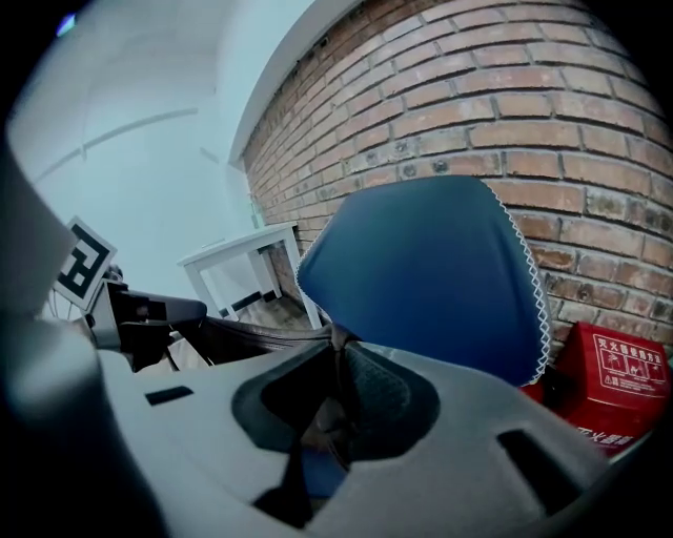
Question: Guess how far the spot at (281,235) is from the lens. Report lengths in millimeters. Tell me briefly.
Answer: Looking through the camera, the spot at (281,235) is about 781 mm away.

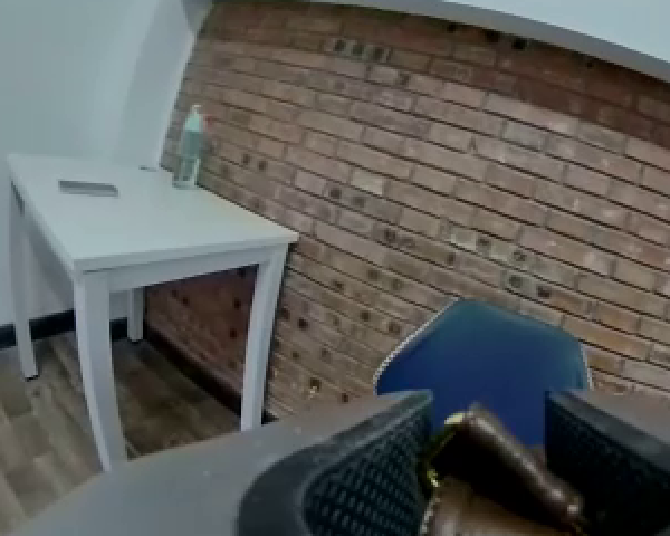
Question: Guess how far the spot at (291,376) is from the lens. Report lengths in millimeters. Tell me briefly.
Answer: Looking through the camera, the spot at (291,376) is about 1142 mm away.

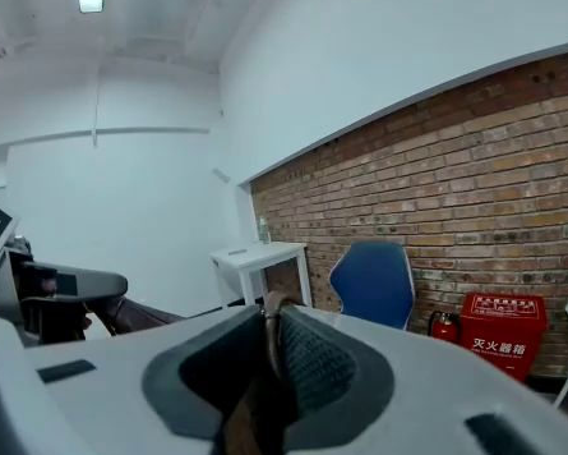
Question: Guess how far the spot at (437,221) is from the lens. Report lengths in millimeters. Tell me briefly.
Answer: Looking through the camera, the spot at (437,221) is about 767 mm away.

